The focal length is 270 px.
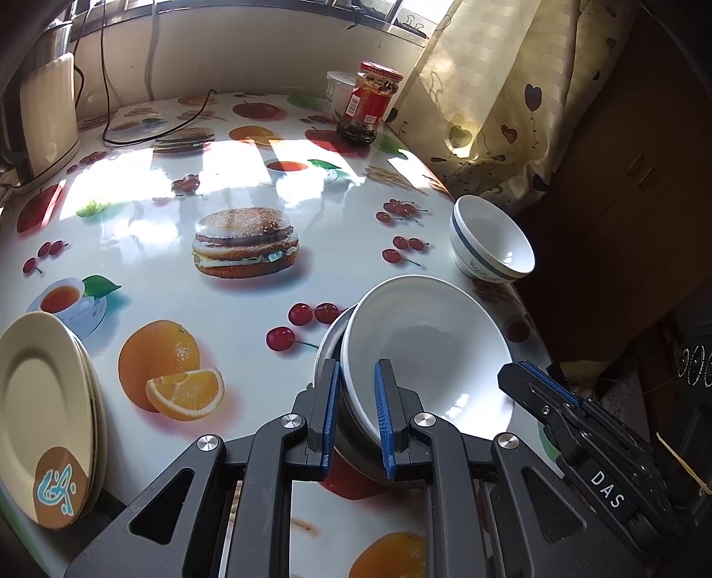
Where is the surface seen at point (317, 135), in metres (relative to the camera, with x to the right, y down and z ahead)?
(-0.054, -0.248, 0.360)

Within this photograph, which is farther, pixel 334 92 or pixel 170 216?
pixel 334 92

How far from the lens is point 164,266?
0.179 meters

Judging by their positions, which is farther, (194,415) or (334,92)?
(334,92)

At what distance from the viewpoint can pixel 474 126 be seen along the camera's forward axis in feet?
1.372

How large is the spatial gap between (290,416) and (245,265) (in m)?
0.156

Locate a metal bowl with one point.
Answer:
(327,351)

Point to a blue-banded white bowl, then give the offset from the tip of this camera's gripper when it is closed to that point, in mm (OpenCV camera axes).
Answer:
[494, 240], offset (169, -105, 162)

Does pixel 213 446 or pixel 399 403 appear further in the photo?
pixel 399 403

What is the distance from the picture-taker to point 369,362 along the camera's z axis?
0.453 ft

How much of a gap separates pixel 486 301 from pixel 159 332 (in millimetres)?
310

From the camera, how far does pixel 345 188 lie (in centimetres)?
30.2

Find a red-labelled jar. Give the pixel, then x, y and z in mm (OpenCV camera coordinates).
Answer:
(372, 102), at (26, -279, 316)

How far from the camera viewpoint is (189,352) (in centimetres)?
15.6

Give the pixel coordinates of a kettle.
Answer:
(45,111)

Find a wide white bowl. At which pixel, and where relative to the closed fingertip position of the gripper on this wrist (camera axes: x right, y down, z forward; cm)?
(427, 347), offset (4.5, -0.5, 2.9)

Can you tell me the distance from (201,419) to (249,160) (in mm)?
278

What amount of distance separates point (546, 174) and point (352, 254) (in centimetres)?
51.2

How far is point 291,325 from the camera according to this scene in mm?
193

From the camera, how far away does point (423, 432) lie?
0.071 metres

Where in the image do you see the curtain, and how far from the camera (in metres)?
[490, 89], 0.356 metres

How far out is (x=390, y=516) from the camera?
0.140 metres

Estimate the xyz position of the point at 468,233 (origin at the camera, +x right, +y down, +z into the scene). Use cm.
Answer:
(10.6, -6.1, 23.4)
